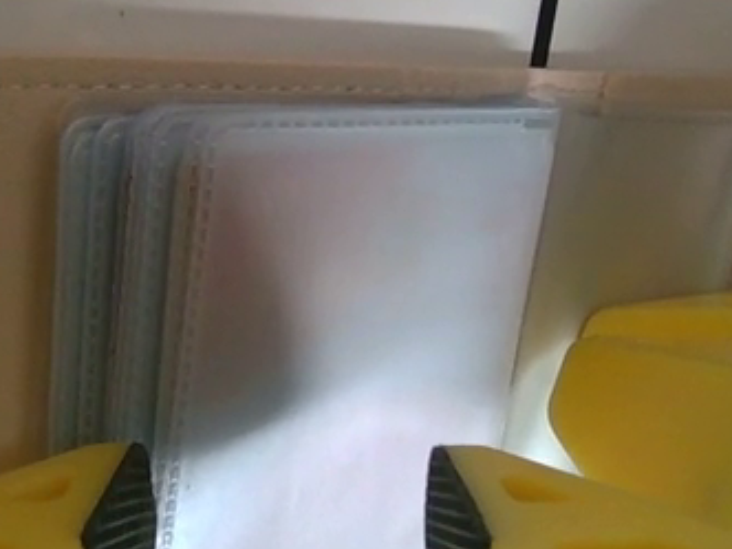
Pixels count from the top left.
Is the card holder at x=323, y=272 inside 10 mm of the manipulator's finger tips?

No.

